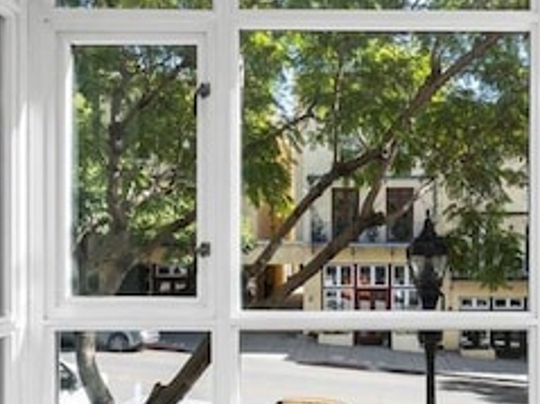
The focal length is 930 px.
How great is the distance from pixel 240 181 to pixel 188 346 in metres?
0.63

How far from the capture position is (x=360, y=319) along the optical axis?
338 centimetres

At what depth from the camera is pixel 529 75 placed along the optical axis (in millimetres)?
3370

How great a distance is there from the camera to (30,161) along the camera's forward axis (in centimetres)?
345

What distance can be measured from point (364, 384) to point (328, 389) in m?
0.13

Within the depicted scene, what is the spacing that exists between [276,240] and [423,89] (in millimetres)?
775

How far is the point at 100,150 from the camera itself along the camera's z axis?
351cm

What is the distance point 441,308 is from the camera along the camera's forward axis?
3.38 metres

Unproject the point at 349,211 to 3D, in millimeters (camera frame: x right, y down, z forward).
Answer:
(293, 35, 3433)

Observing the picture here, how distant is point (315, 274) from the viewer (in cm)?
343

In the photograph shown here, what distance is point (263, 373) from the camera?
3.42 meters

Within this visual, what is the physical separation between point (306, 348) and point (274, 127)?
2.69 ft

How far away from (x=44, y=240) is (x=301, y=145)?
0.99 m

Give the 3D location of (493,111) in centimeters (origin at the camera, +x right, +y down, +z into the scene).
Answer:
(82, -33, 339)

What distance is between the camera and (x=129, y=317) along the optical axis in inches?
135

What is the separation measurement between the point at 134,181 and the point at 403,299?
1.07 m

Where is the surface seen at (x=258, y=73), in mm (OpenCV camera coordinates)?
(-34, -465, 3482)

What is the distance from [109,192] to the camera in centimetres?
350
